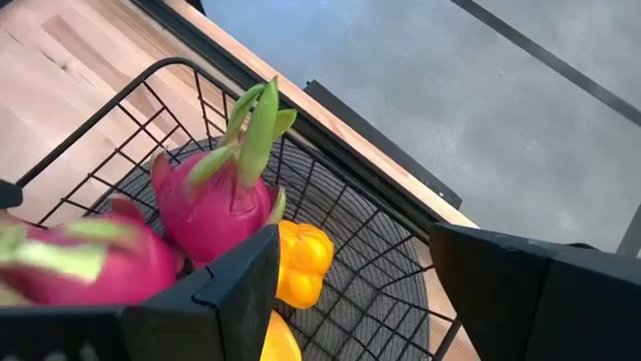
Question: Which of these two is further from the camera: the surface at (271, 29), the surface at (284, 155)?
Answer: the surface at (271, 29)

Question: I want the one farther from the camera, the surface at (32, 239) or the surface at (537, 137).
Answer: the surface at (537, 137)

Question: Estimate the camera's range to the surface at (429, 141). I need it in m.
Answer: around 1.31 m

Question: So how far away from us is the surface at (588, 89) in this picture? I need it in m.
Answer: around 1.46 m

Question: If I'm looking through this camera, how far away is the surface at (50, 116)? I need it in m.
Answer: around 0.35 m

